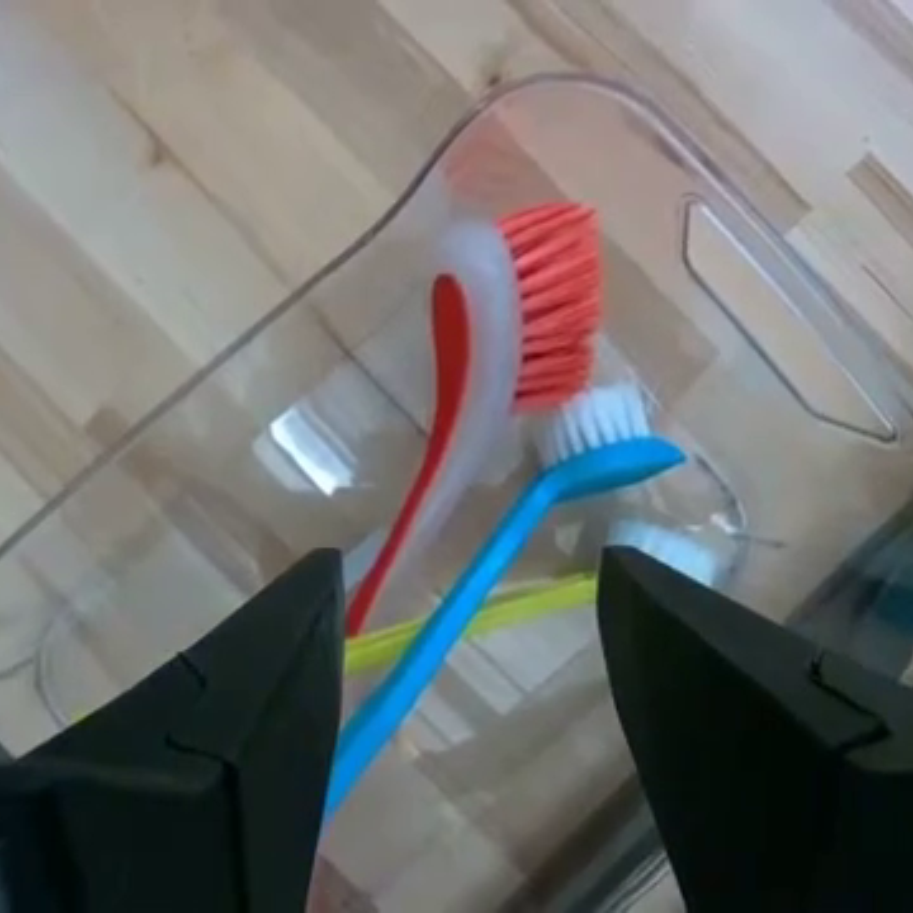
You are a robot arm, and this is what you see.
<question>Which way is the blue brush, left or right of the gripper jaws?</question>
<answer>Right</answer>
